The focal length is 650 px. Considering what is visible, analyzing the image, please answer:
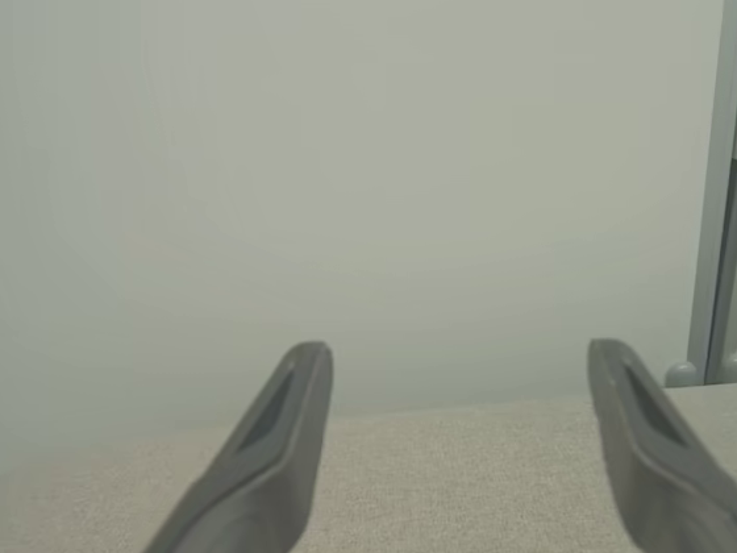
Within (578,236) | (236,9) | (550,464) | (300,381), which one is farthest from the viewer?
(578,236)

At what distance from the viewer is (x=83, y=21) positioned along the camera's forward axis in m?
0.659

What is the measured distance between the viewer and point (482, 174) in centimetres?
69.6

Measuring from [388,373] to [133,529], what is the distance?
0.411 m

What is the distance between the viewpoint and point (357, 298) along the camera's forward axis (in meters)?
0.740

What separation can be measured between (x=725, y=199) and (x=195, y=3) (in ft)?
1.970

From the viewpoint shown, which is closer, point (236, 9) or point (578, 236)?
point (236, 9)

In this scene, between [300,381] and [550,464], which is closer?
[300,381]

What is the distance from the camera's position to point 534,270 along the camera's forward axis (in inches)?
28.58

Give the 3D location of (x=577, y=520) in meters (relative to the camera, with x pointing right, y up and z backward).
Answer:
(0.113, -0.134, -0.332)

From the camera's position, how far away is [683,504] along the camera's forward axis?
0.228ft

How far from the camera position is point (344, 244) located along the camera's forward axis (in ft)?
2.369

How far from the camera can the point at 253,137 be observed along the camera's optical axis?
27.15 inches

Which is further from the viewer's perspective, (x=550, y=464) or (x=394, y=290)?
(x=394, y=290)

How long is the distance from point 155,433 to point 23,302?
0.662 feet

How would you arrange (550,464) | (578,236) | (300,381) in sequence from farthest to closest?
(578,236) → (550,464) → (300,381)

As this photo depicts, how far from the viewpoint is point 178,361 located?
30.06 inches

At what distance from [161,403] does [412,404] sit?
11.42 inches

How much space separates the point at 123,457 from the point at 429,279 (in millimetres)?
371

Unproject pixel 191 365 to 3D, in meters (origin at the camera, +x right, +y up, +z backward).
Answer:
(-0.197, -0.103, -0.766)

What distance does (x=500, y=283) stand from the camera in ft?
2.401

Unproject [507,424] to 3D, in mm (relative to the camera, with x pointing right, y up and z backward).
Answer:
(100, -107, -450)

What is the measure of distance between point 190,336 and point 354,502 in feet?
1.390
